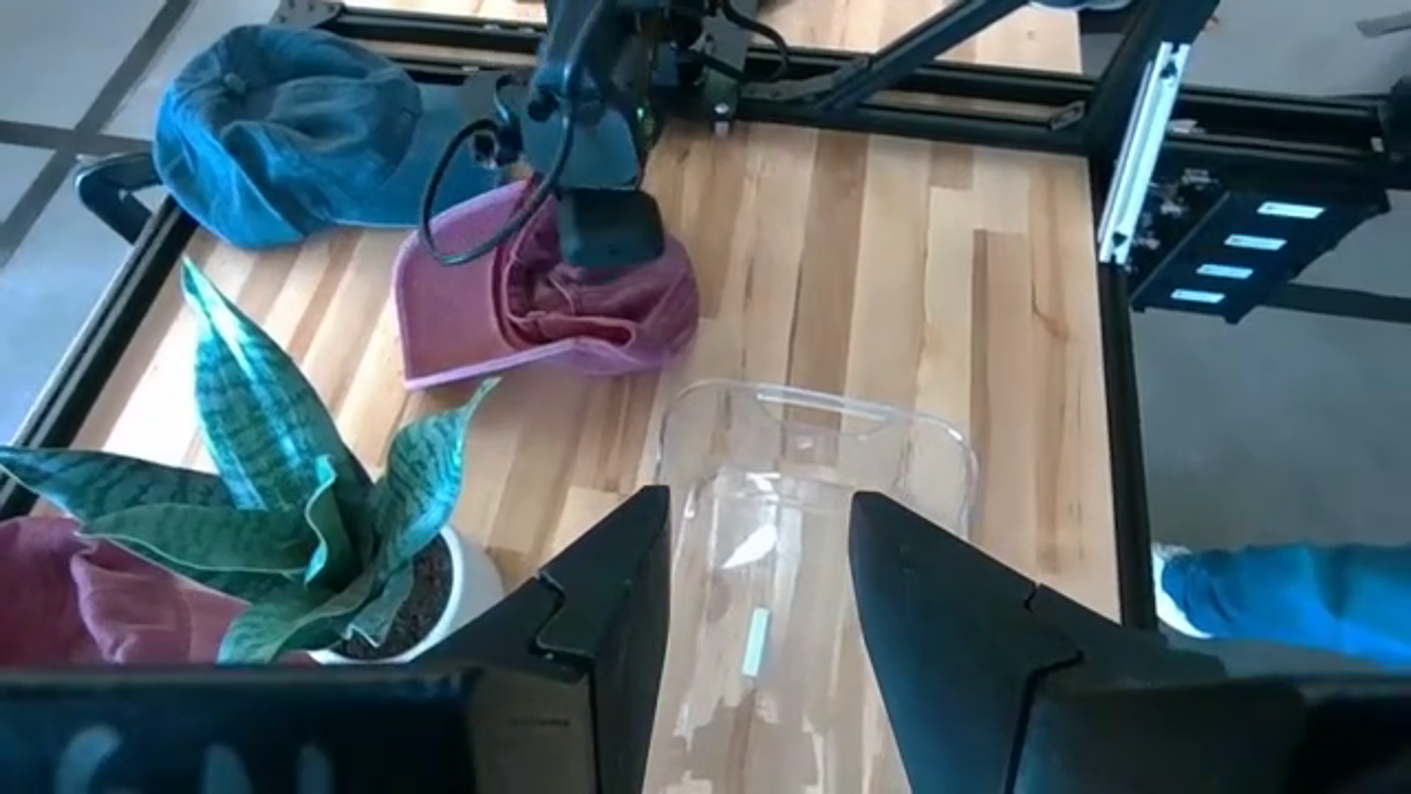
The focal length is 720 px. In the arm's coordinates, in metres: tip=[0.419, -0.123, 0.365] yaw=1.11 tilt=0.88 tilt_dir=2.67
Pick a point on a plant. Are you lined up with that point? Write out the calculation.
Plant: pixel (281, 519)
Spot straight below the gripper: (721, 743)
Offset right in the image ~ -0.202 m
Offset up in the image ~ 0.079 m
Image right, in the arm's axes = (cos(yaw), sin(yaw)) = (cos(1.11), sin(1.11)) = (0.445, 0.896)
Image up, in the arm's axes = (-sin(yaw), cos(yaw)) = (-0.896, 0.445)
Move = offset right * image right + offset up * image up = -0.202 * (0.445, 0.896) + 0.079 * (-0.896, 0.445) = (-0.161, -0.146) m
Target = tip + move = (0.419, -0.123) + (-0.161, -0.146) = (0.258, -0.269) m
Length of the move = sqrt((-0.161)**2 + (-0.146)**2) = 0.217 m
Lined up (within 0.02 m)? 0.217 >= 0.02, so no
